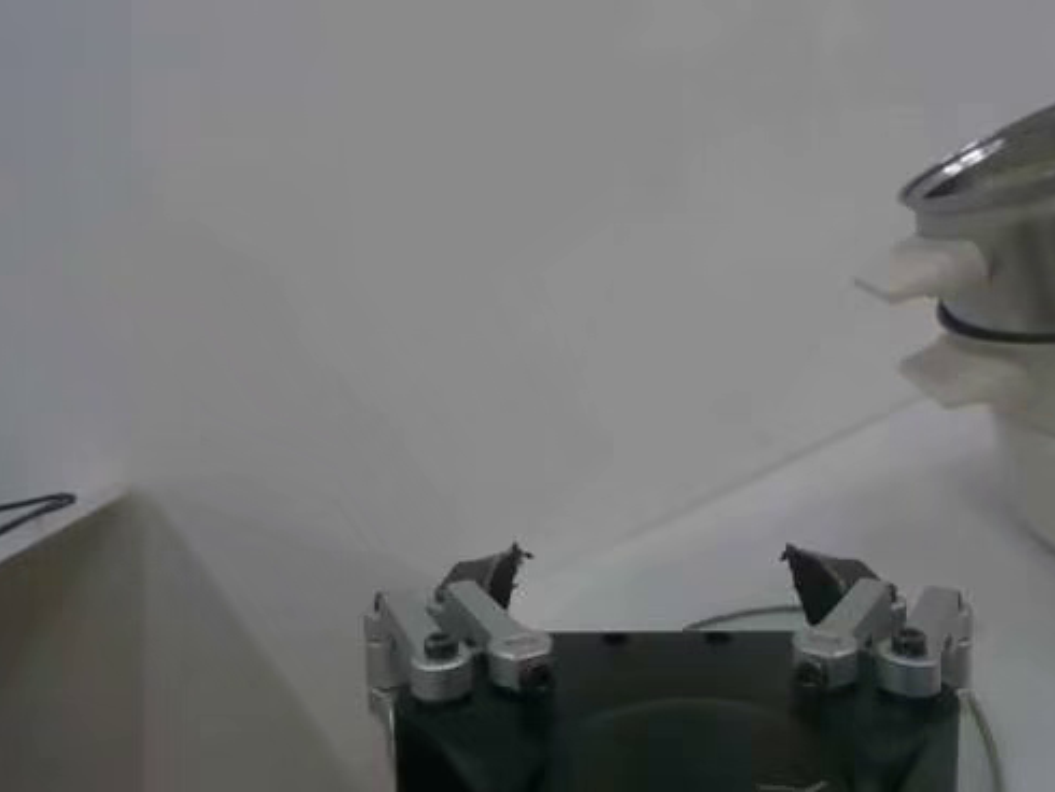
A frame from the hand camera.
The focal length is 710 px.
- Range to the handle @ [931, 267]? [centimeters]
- 33.0cm.
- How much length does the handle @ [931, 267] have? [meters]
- 0.065m.
